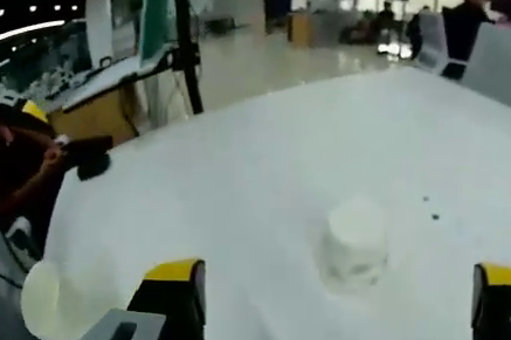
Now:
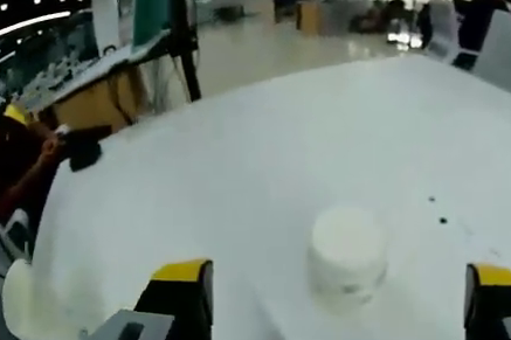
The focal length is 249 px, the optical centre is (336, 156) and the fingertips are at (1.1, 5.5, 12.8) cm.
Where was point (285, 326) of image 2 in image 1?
[285, 326]
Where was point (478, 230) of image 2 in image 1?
[471, 227]
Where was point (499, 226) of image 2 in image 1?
[491, 223]
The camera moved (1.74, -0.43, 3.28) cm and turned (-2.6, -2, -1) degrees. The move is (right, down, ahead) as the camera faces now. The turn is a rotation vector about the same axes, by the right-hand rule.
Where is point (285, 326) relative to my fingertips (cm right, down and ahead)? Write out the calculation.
Same point in image 1: (285, 326)
Lens distortion: too large to triangulate
Depth ≈ 16.7 cm
Right of the camera ≈ -4.2 cm
Down from the camera ≈ 14.1 cm
Offset = (right, down, depth) − fingertips = (-4.2, 14.1, 16.7) − (1.1, 5.5, 12.8) = (-5.3, 8.6, 3.9) cm
Between the fingers? no
